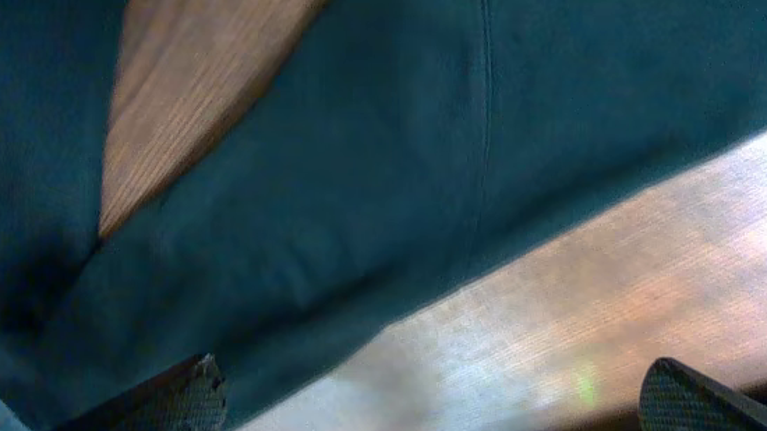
How far does the black cloth near x=497, y=91 lie from the point of view of this shot? [cm] Number only.

18.0

The black cloth near x=497, y=91 sideways from the fingers: how far? [cm] Number only. Use signs: + is left.

-2.5

